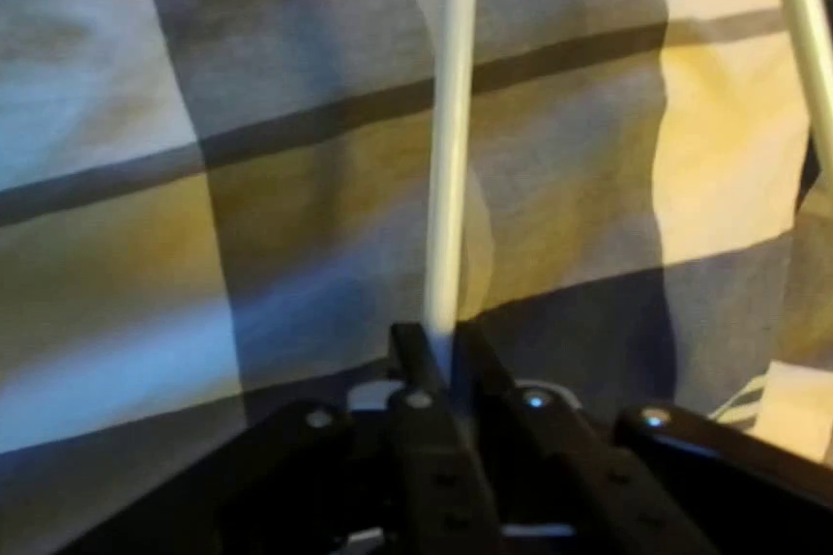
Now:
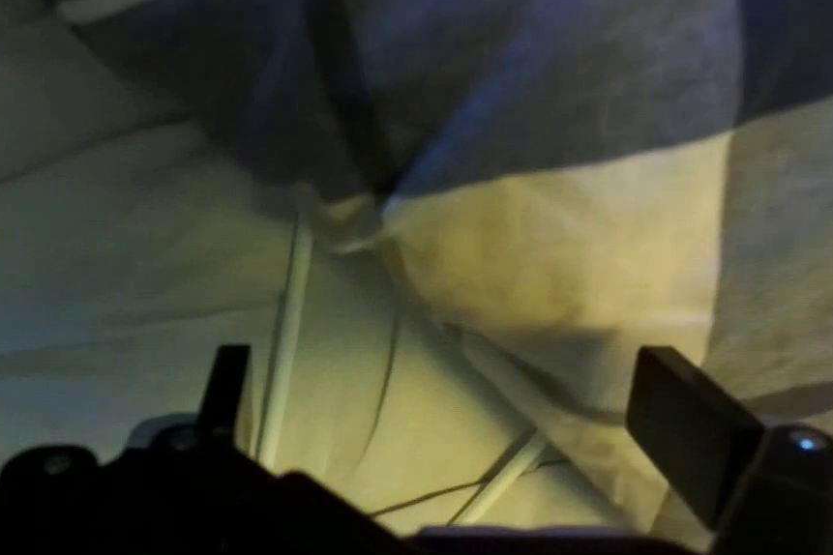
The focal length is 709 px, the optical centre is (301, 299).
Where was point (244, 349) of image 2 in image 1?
on the gripper
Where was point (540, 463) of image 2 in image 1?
out of view
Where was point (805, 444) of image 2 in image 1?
on the gripper
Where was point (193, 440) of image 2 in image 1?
on the gripper
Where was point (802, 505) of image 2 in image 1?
on the gripper
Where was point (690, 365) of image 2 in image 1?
on the gripper
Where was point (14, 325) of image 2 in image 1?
out of view
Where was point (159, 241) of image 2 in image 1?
out of view
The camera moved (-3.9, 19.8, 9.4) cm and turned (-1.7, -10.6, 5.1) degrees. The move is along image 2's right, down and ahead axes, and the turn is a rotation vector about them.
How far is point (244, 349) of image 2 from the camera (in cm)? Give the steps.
Same point in image 1: it moves with the camera, so can't triangulate
Estimated depth ≈ 14.9 cm
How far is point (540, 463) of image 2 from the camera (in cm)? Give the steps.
Same point in image 1: out of view, so can't triangulate
Estimated depth ≈ 32.3 cm
